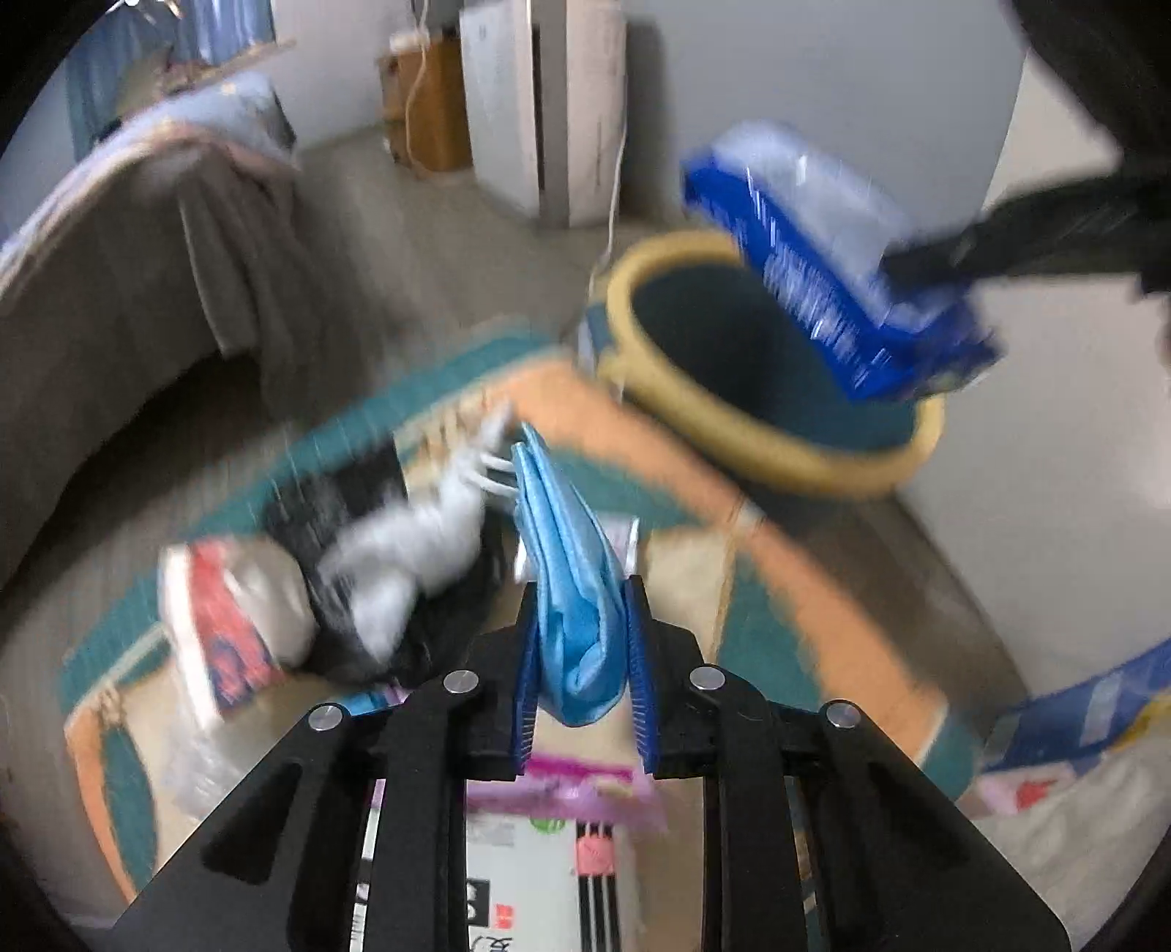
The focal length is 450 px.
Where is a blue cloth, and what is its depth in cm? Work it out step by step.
Location: (579, 573)
Edges: (537, 577), (619, 566)
Span in pixels = sqrt((619 - 537)^2 + (577 - 566)^2) = 83 px
Physical span ≈ 2.2 cm
Distance = focal length * physical span / span in pixels = 450 * 2.2 / 83 = 11.9 cm
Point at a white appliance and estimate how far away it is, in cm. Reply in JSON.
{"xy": [534, 146], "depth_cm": 71.7}
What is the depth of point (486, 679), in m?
0.08
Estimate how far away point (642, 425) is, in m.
0.27
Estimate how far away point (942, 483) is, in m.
0.43
